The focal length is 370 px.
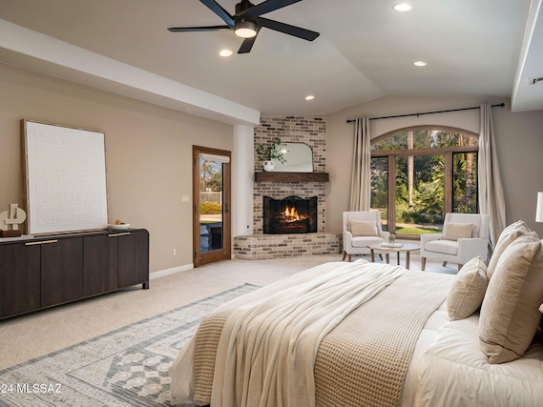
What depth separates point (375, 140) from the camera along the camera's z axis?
7.49 metres

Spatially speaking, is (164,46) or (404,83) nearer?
(164,46)

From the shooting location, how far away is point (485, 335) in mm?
1508

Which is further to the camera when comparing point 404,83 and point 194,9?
point 404,83

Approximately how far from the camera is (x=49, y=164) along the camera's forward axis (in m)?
4.18

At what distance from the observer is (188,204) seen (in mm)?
6229

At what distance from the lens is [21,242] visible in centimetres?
364

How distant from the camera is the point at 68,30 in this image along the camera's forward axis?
3746 mm

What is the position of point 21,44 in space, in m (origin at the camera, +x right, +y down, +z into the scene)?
(-2.44, -1.55, 3.65)

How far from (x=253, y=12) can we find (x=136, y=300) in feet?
11.1

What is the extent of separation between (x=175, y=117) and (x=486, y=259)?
17.9 feet

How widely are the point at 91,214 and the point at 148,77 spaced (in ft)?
6.36

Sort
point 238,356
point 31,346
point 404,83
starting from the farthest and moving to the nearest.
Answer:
point 404,83
point 31,346
point 238,356

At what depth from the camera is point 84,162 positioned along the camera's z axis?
179 inches

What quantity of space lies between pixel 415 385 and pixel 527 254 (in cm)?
70

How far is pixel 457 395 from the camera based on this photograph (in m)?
1.35

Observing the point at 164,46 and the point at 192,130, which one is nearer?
the point at 164,46

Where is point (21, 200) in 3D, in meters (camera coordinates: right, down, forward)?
(-2.69, -0.03, 4.03)

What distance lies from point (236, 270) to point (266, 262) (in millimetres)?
824

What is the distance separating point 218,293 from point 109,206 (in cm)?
185

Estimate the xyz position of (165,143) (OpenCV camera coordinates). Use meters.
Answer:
(-1.65, -0.94, 5.76)

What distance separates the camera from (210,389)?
6.24 ft

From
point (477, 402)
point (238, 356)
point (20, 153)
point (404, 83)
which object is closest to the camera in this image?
point (477, 402)
